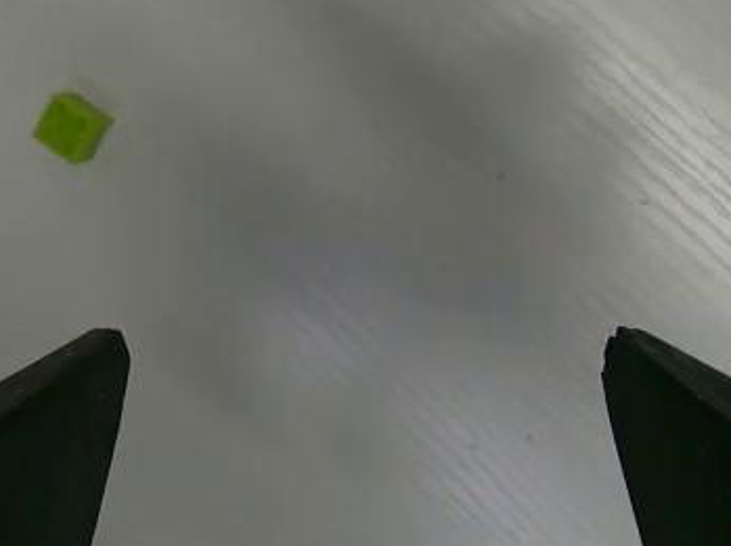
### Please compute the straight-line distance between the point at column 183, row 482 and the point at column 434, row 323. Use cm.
roughly 10.3 cm

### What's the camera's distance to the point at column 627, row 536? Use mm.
roughly 257 mm

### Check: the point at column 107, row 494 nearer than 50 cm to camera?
yep

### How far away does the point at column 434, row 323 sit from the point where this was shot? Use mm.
roughly 253 mm

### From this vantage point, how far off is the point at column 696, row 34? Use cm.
roughly 22.1 cm

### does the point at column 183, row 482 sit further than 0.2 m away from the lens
yep

